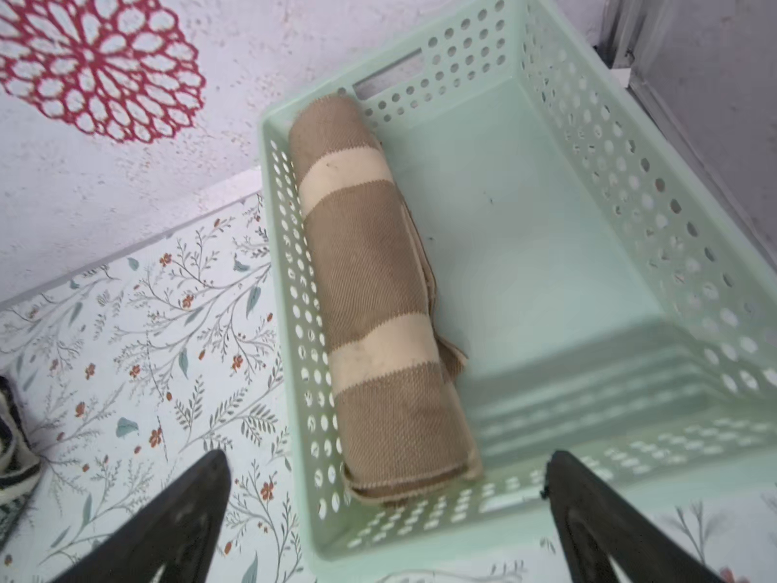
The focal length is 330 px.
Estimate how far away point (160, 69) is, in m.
0.297
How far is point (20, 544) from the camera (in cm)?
33.9
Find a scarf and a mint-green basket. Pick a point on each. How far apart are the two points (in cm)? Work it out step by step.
Scarf: pixel (376, 313), depth ≈ 22.0 cm
Mint-green basket: pixel (658, 226), depth ≈ 19.8 cm
Offset in the image plane ≈ 18.0 cm
Depth offset = 22.0 - 19.8 = 2.2 cm
Distance = sqrt(offset in the image plane^2 + depth offset^2) = sqrt(18.0^2 + 2.2^2) = 18.1 cm
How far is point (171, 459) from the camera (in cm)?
31.4
